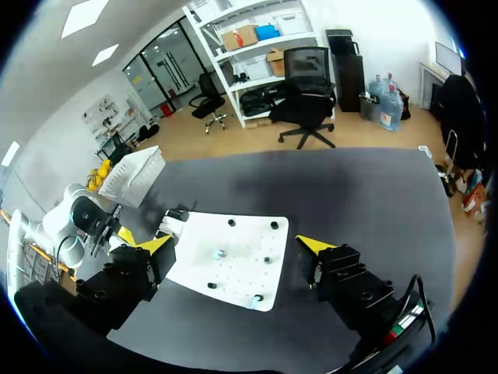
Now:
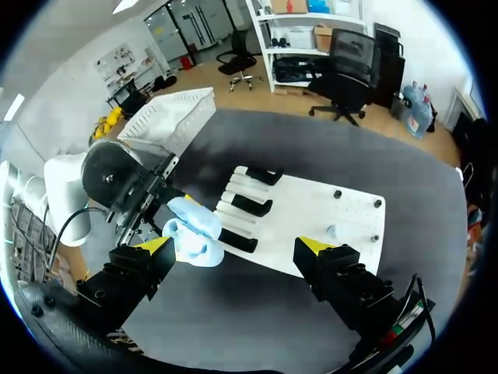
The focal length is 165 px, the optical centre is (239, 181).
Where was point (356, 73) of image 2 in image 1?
[315, 88]
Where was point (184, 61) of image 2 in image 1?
[164, 109]
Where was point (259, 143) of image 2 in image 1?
[186, 188]
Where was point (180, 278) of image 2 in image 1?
hidden
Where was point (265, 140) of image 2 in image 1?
[191, 185]
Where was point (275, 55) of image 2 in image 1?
[239, 91]
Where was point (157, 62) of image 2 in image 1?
[139, 112]
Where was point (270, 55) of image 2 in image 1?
[235, 92]
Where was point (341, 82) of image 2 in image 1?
[300, 103]
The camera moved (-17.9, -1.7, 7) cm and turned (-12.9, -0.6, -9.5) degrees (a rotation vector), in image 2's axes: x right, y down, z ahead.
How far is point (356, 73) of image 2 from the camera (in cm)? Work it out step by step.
Match in image 1: (315, 88)
Lens distortion: too large to triangulate
Depth by eye ≈ 95.2 cm
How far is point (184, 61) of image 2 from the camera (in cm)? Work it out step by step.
Match in image 1: (164, 109)
Lens distortion: too large to triangulate
Depth by eye ≈ 338.7 cm
